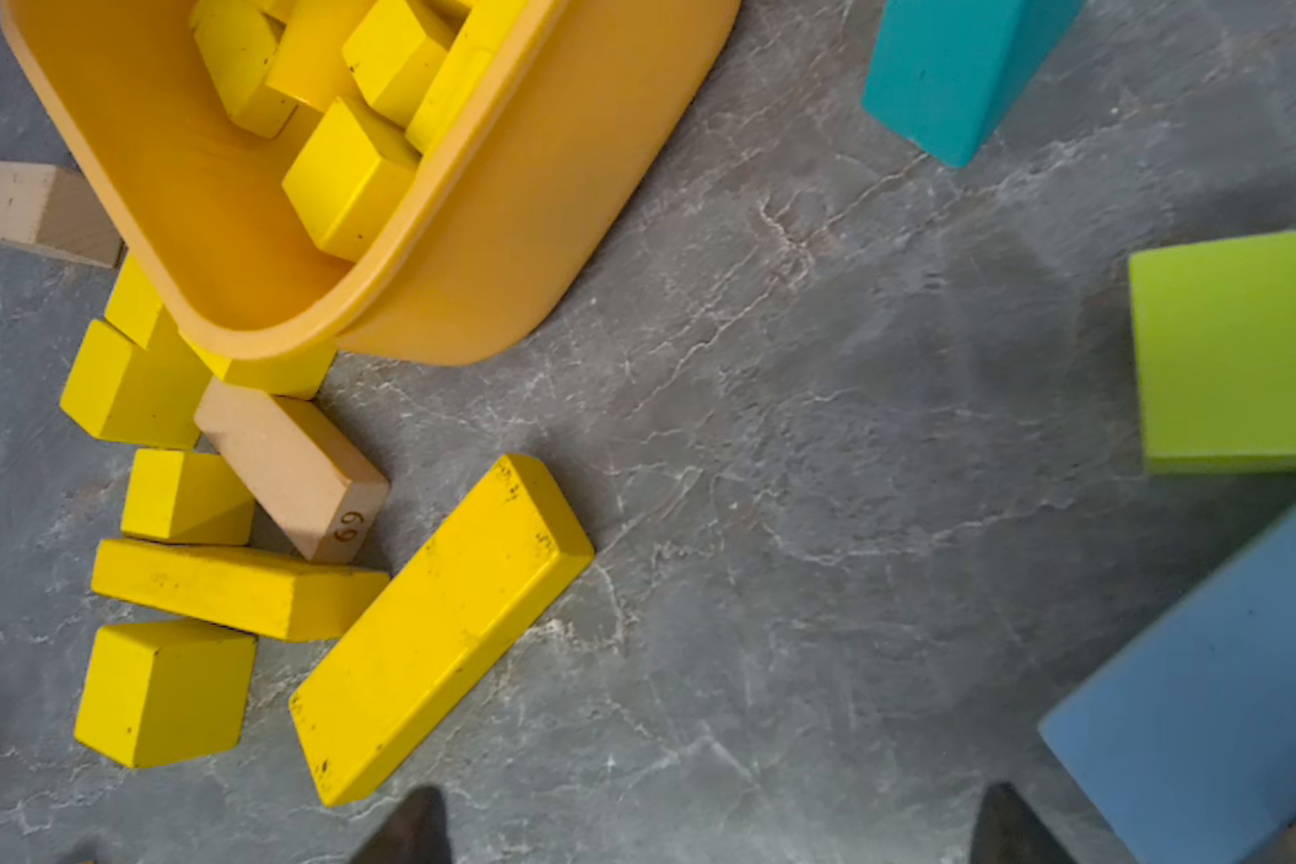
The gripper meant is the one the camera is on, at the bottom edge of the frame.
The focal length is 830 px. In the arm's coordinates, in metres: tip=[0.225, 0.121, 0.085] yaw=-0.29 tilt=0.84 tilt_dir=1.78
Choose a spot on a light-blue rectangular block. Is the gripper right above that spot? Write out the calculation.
Light-blue rectangular block: pixel (1285, 679)
Where the gripper would land: (888, 745)
Offset right in the image: about 0.063 m
Offset up in the image: about 0.015 m
Image right, in the arm's axes = (cos(yaw), sin(yaw)) = (cos(-0.29), sin(-0.29)) = (0.958, -0.286)
Image up, in the arm's axes = (-sin(yaw), cos(yaw)) = (0.286, 0.958)
Move = offset right * image right + offset up * image up = 0.063 * (0.958, -0.286) + 0.015 * (0.286, 0.958) = (0.065, -0.004) m
Target = tip + move = (0.225, 0.121) + (0.065, -0.004) = (0.290, 0.117) m
Distance to move = sqrt(0.065^2 + (-0.004)^2) = 0.065 m
Lined up (within 0.02 m)? 0.065 >= 0.02, so no
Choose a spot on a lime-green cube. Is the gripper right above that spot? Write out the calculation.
Lime-green cube: pixel (1257, 347)
Where the gripper would land: (888, 745)
Offset right in the image: about 0.064 m
Offset up in the image: about 0.058 m
Image right, in the arm's axes = (cos(yaw), sin(yaw)) = (cos(-0.29), sin(-0.29)) = (0.958, -0.286)
Image up, in the arm's axes = (-sin(yaw), cos(yaw)) = (0.286, 0.958)
Move = offset right * image right + offset up * image up = 0.064 * (0.958, -0.286) + 0.058 * (0.286, 0.958) = (0.078, 0.037) m
Target = tip + move = (0.225, 0.121) + (0.078, 0.037) = (0.303, 0.158) m
Distance to move = sqrt(0.078^2 + 0.037^2) = 0.086 m
Lined up (within 0.02 m)? 0.086 >= 0.02, so no
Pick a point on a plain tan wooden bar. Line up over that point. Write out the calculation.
Plain tan wooden bar: pixel (292, 471)
Where the gripper would land: (888, 745)
Offset right in the image: about -0.163 m
Offset up in the image: about 0.056 m
Image right, in the arm's axes = (cos(yaw), sin(yaw)) = (cos(-0.29), sin(-0.29)) = (0.958, -0.286)
Image up, in the arm's axes = (-sin(yaw), cos(yaw)) = (0.286, 0.958)
Move = offset right * image right + offset up * image up = -0.163 * (0.958, -0.286) + 0.056 * (0.286, 0.958) = (-0.140, 0.100) m
Target = tip + move = (0.225, 0.121) + (-0.140, 0.100) = (0.085, 0.221) m
Distance to move = sqrt((-0.140)^2 + 0.100^2) = 0.172 m
Already lined up (within 0.02 m)? 0.172 >= 0.02, so no
